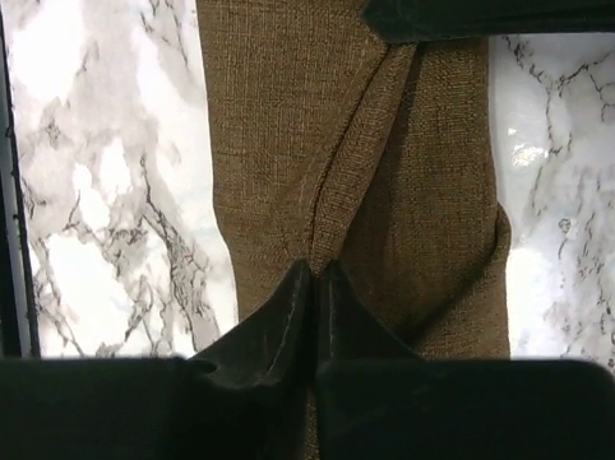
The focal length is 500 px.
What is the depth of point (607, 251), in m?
0.158
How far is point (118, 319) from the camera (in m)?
0.217
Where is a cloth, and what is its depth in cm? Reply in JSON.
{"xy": [351, 147], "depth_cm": 14.6}
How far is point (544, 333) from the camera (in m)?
0.170
